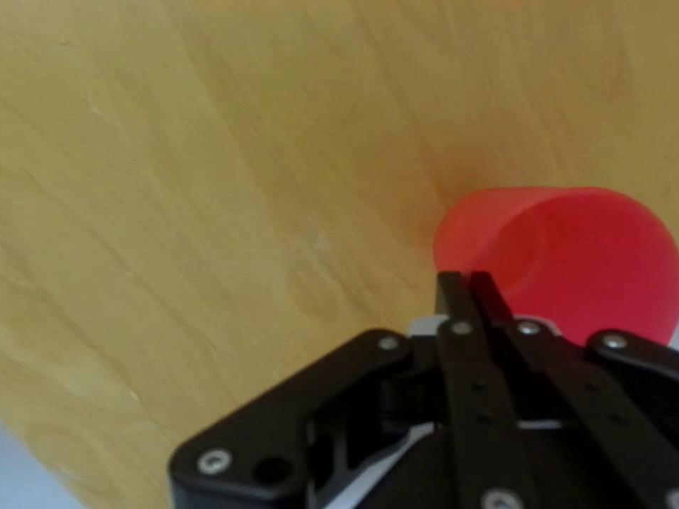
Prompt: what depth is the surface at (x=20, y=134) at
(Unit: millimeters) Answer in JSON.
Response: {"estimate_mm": 243}

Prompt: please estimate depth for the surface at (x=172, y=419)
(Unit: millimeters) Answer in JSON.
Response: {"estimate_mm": 300}

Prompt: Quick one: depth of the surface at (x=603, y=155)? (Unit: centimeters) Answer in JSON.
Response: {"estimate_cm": 26.6}

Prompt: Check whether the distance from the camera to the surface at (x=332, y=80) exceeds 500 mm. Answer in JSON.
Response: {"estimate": false}

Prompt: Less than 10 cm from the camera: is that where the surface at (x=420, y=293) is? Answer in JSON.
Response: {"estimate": false}

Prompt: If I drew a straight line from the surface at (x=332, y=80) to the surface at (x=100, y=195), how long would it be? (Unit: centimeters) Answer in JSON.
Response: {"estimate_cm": 12.3}

